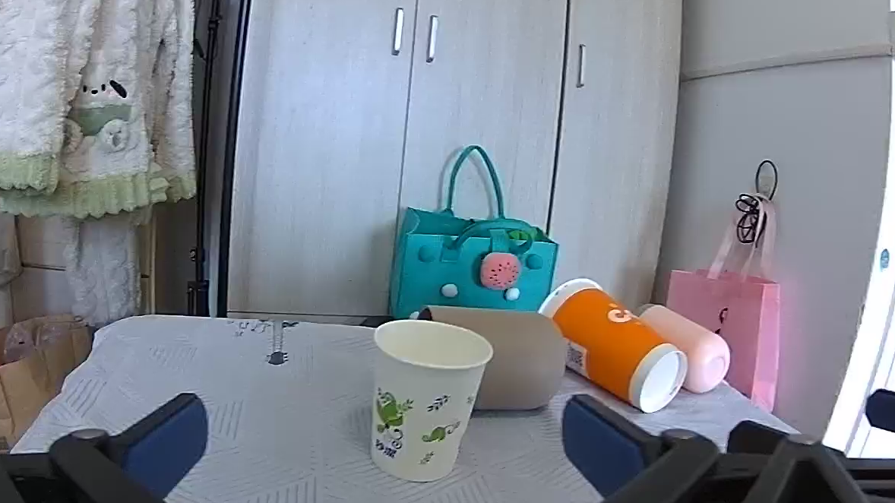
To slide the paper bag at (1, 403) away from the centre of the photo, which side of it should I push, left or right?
right
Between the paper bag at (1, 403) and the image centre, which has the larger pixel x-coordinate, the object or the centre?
the centre
